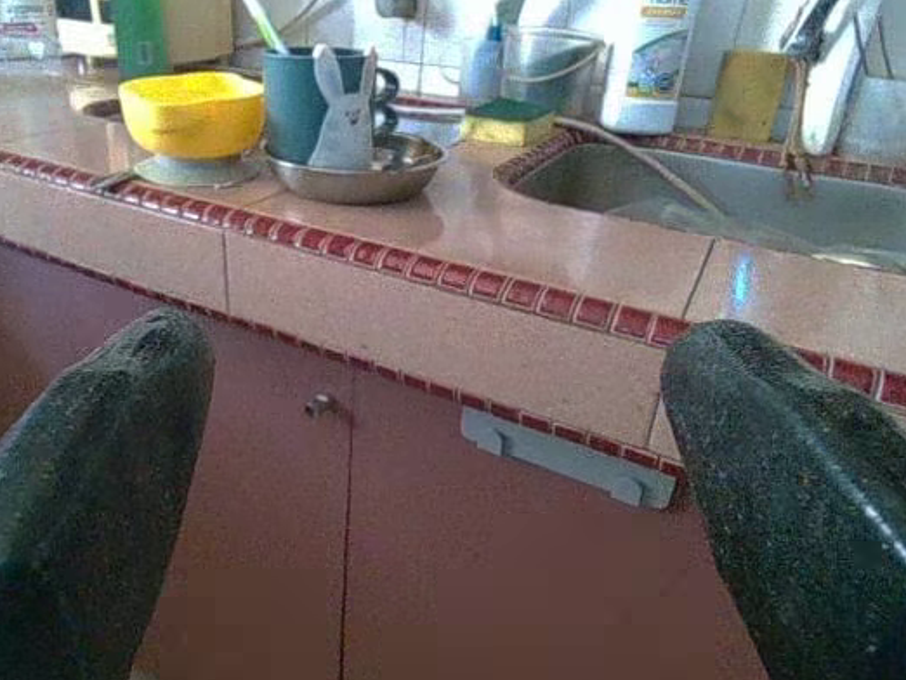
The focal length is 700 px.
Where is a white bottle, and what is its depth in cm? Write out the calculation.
Location: (653, 33)
Endpoints: (632, 12), (693, 25)
Size in the image = sqrt((693 - 632)^2 + (25 - 12)^2) = 62 px
Real size ≈ 6.4 cm
Distance = focal length * real size / size in the image = 700 * 6.4 / 62 = 72.3 cm
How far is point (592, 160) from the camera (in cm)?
76.6
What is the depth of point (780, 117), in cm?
75.1
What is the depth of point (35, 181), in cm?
54.5
